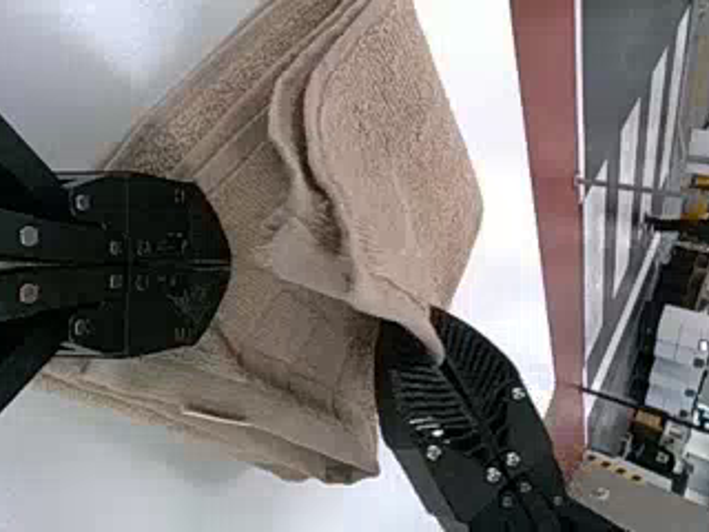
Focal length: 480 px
What's the depth of the surface at <439, 65> in this frame? Give it in feet.
Around 1.0 ft.
nearer the camera? the surface at <581, 207> or the surface at <661, 451>
The surface at <581, 207>, I think.
11 ft — is the surface at <608, 415> closer than that to the camera? Return a boolean.
False
Is the surface at <570, 23> further back in the scene than the surface at <577, 362>? Return a boolean.
False
Next, the distance between the surface at <608, 415> and the surface at <577, 362>. Give it in feet.
I get 9.6 ft.
